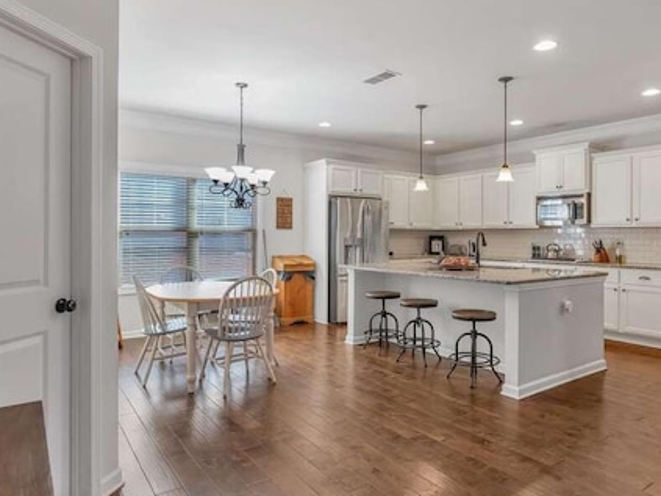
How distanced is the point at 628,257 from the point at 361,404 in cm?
430

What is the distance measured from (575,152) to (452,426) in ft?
14.5

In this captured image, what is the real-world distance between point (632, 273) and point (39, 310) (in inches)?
221

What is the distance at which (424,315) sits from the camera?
512cm

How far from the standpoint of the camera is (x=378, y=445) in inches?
114

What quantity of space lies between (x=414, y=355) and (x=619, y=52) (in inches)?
127

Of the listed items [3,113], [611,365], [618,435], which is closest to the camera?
[3,113]

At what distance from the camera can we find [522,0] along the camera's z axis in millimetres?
2964

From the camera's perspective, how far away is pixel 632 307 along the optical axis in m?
5.32

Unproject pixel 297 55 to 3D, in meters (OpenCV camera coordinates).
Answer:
(-0.25, -1.54, 4.01)

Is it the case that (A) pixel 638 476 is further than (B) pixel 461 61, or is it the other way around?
(B) pixel 461 61

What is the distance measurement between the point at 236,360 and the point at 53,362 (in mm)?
2531

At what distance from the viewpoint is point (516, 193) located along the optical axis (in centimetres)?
693

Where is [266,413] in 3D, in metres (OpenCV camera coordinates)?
(-0.44, 1.15, 3.45)

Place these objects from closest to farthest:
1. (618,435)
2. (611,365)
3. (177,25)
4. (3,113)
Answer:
(3,113)
(618,435)
(177,25)
(611,365)

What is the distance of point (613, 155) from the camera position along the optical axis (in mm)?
5730

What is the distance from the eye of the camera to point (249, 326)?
4.09 metres

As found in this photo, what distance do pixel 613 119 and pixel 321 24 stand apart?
4248mm

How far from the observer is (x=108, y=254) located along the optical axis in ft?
7.91

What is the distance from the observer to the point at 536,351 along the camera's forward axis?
382 cm

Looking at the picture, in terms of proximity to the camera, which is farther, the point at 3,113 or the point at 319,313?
the point at 319,313

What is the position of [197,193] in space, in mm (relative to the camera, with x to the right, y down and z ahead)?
(-1670, -693, 6441)

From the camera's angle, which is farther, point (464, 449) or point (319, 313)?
point (319, 313)
